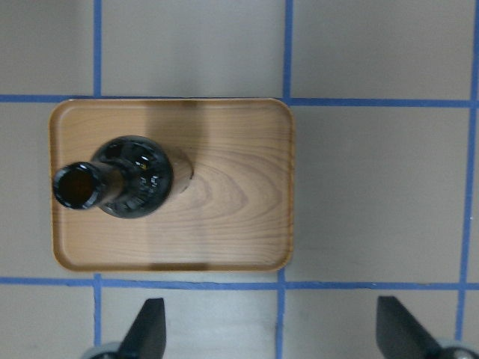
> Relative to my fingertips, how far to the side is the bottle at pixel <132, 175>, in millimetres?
left: 95
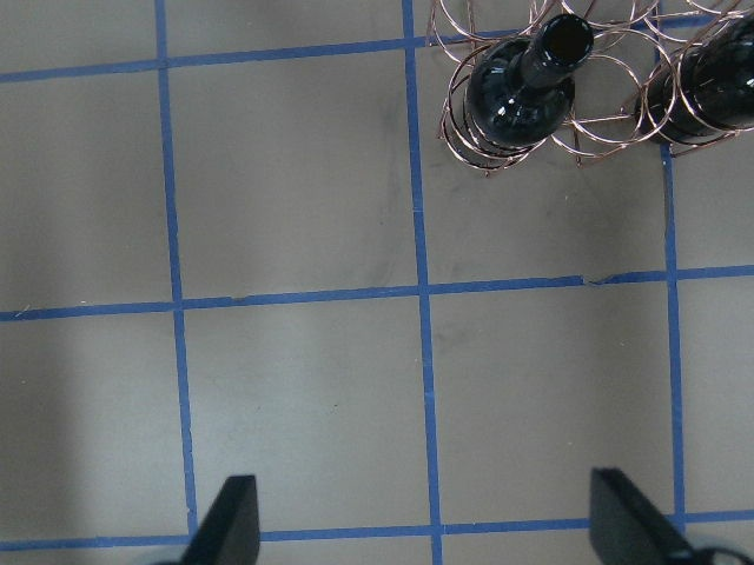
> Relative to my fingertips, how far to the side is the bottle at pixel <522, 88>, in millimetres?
right: 75
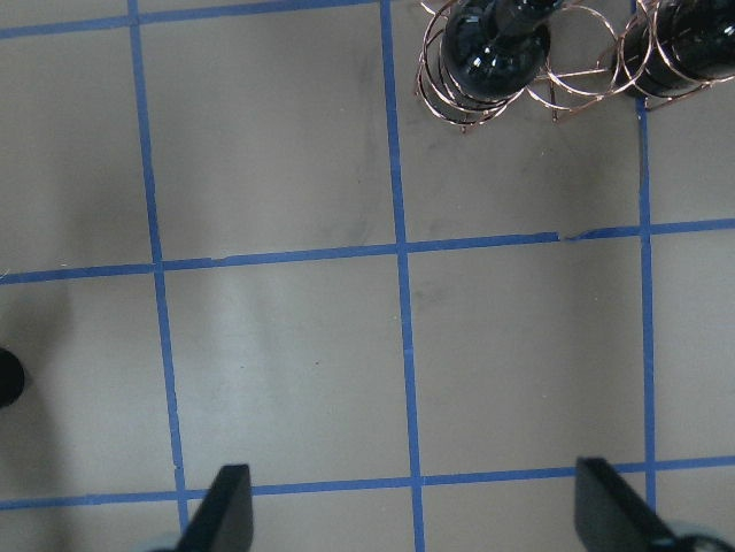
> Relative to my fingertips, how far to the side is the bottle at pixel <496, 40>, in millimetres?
right: 66
